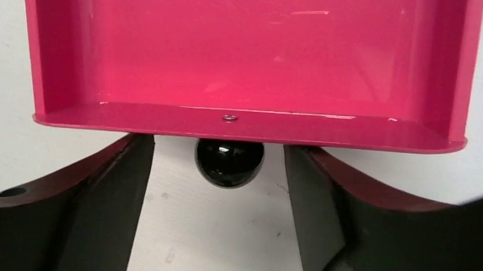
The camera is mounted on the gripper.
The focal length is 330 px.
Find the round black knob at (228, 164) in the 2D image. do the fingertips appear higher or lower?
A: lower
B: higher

B

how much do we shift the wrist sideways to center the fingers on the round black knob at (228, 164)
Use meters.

0.005 m to the right

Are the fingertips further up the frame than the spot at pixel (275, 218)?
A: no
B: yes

B

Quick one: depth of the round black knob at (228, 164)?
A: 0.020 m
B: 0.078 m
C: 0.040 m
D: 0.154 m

D

